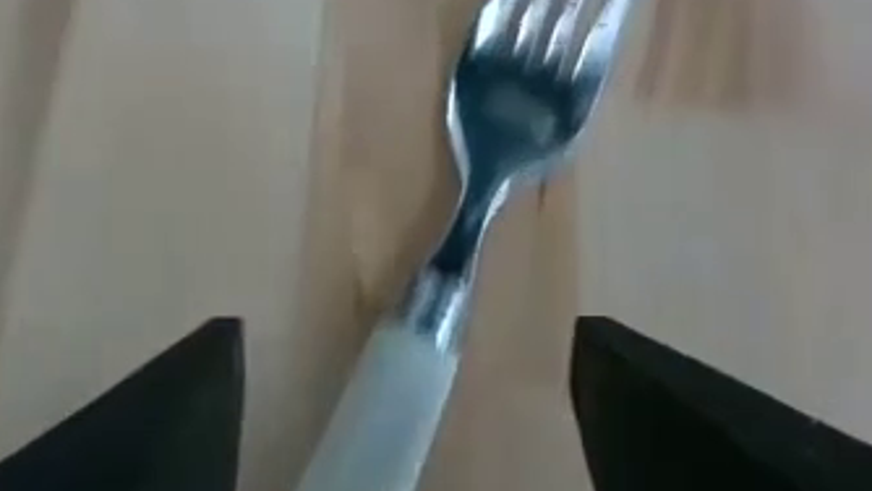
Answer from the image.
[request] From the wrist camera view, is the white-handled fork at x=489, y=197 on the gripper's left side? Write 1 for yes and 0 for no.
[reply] 0
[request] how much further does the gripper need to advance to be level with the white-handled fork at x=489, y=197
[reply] Around 2.8 cm forward.
